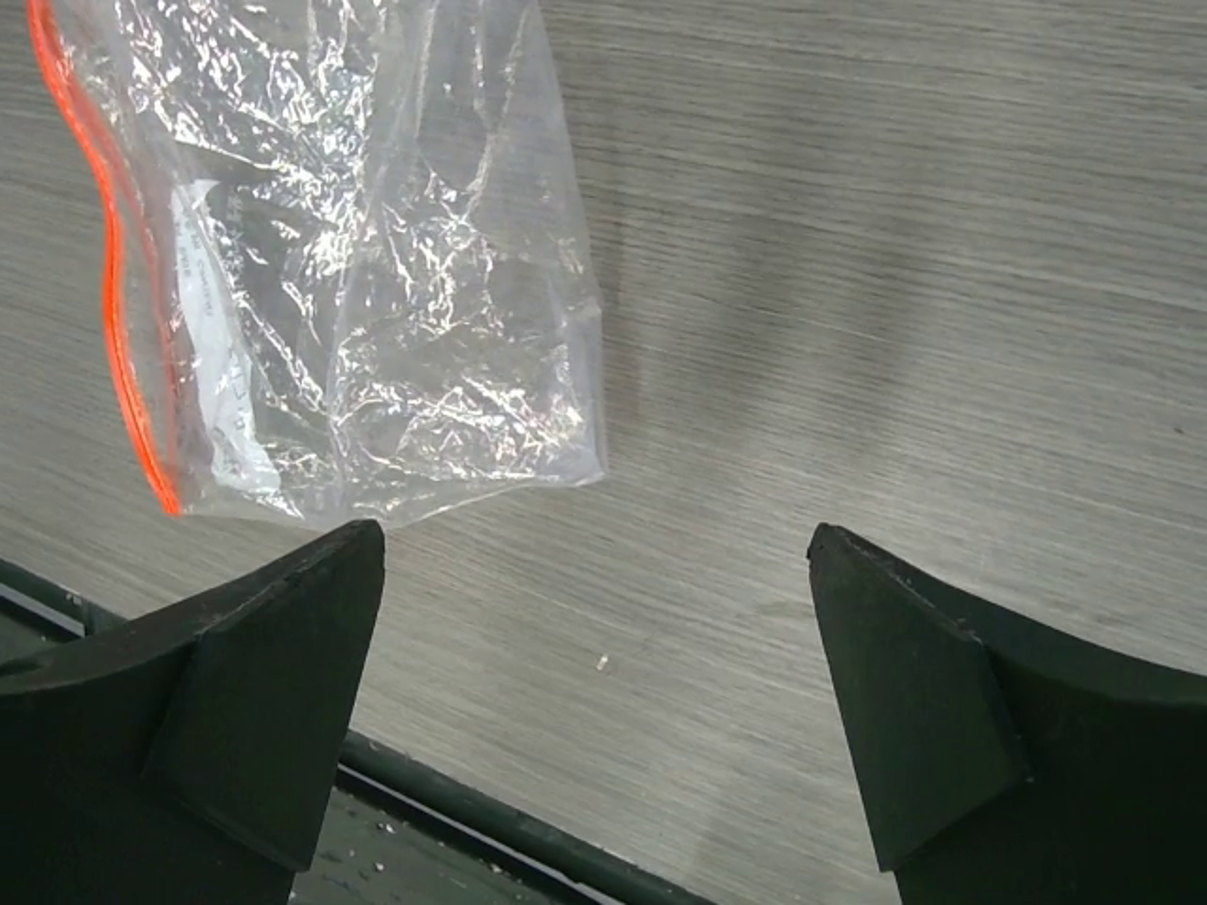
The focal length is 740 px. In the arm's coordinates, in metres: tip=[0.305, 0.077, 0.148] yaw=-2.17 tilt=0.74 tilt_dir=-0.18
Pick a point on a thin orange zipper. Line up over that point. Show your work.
Thin orange zipper: at (78, 112)
Going straight down, the gripper lands at: (726, 431)
Gap right in the picture ≈ -0.276 m
Gap up in the picture ≈ 0.125 m
Picture right, in the arm's axes = (cos(yaw), sin(yaw)) = (cos(-2.17), sin(-2.17)) = (-0.564, -0.826)
Picture up, in the arm's axes = (-sin(yaw), cos(yaw)) = (0.826, -0.564)
Move = gap right * picture right + gap up * picture up = -0.276 * (-0.564, -0.826) + 0.125 * (0.826, -0.564) = (0.259, 0.157) m
Target = tip + move = (0.305, 0.077) + (0.259, 0.157) = (0.564, 0.234) m
Length of the move = sqrt(0.259^2 + 0.157^2) = 0.303 m
Lined up before moving (within 0.02 m)? 0.303 >= 0.02, so no
